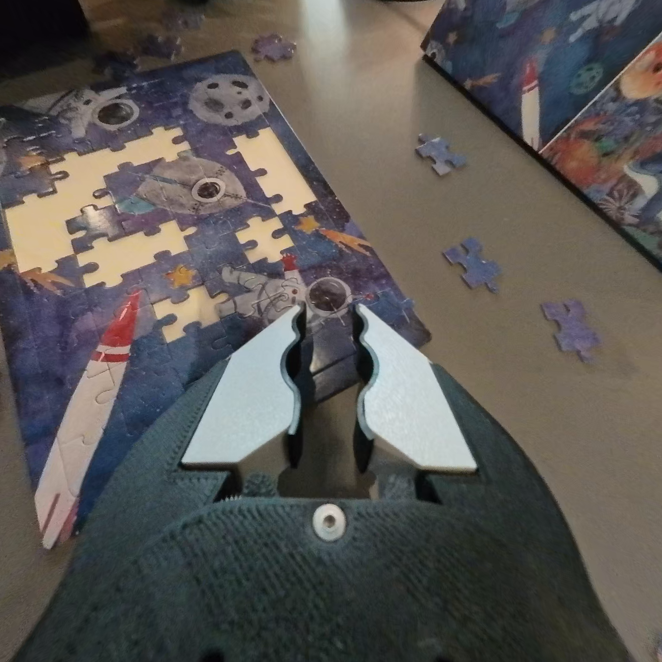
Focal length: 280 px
The range from the camera to point column 418, row 148 is 21.8 cm.
The camera is separated from point column 402, row 382 by 8.6 cm.
The segment joining point column 402, row 382 and point column 210, row 396 has a length of 5.7 cm.
